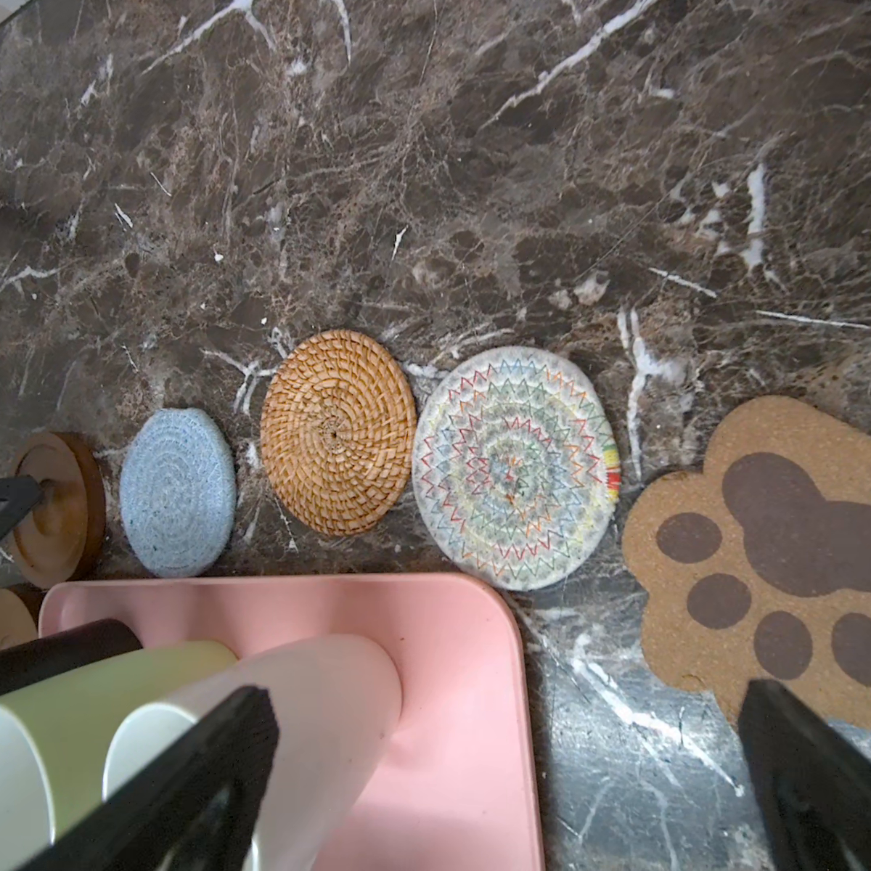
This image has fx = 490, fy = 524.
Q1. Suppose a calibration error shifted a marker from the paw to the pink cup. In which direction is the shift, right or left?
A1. left

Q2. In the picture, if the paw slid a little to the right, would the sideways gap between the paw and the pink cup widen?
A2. yes

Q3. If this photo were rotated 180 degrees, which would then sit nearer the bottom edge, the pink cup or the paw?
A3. the paw

